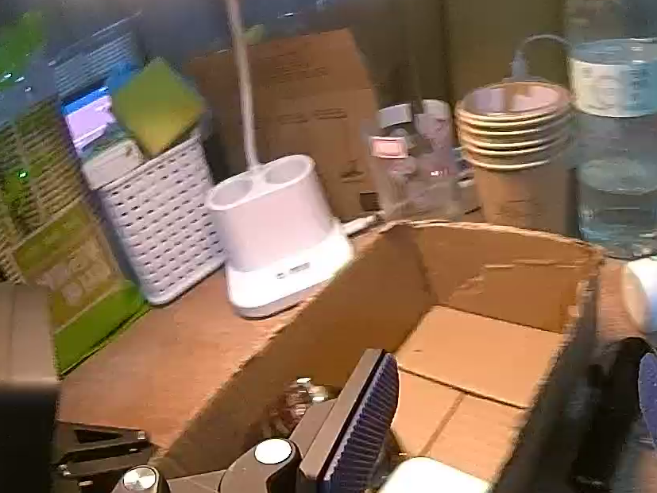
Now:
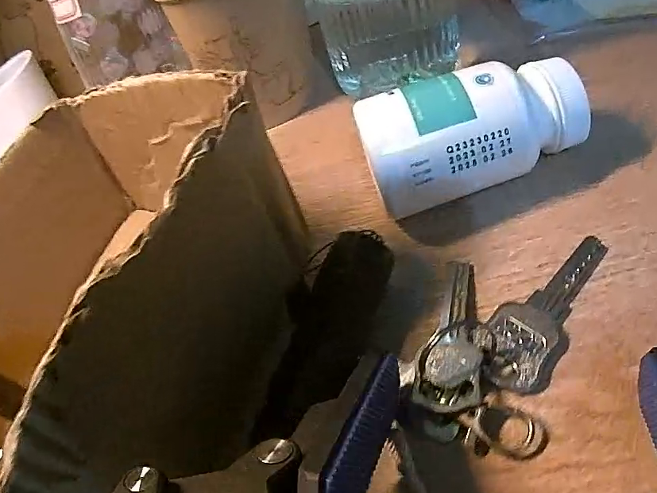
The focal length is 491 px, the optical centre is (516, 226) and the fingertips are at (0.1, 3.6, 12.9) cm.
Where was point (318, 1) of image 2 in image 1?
[591, 187]
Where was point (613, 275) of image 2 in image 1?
out of view
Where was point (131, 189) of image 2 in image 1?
[440, 289]
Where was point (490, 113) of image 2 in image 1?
out of view
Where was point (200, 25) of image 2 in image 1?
[509, 190]
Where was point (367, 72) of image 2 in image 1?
[605, 230]
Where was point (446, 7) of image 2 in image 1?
out of view
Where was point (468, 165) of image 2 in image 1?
out of view
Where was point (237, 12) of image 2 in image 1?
[537, 185]
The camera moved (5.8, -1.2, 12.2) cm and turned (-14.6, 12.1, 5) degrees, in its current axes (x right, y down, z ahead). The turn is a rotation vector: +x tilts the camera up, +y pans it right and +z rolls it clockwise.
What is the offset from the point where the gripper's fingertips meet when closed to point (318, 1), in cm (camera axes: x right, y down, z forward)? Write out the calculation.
Same point in image 1: (591, 187)
Lens distortion: too large to triangulate
Estimated depth ≈ 18.3 cm
Right of the camera ≈ -8.6 cm
Down from the camera ≈ -9.7 cm
From the fingertips = (right, down, depth) - fingertips = (-8.6, -9.7, 18.3) - (0.1, 3.6, 12.9) = (-8.7, -13.3, 5.4) cm
Is that point where the fingertips would close? no
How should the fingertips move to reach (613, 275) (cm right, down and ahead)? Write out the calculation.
Same point in image 1: out of view, so can't triangulate
Estimated depth ≈ 15.1 cm
Right of the camera = (x - centre x) · depth / focal length = (613 - 516) · 15.1 / 491 = 3.0 cm
Down from the camera = (y - centre y) · depth / focal length = (275 - 226) · 15.1 / 491 = 1.5 cm
From the fingertips = (right, down, depth) - fingertips = (3.0, 1.5, 15.1) - (0.1, 3.6, 12.9) = (2.9, -2.1, 2.2) cm
Is that point where the fingertips would close? no
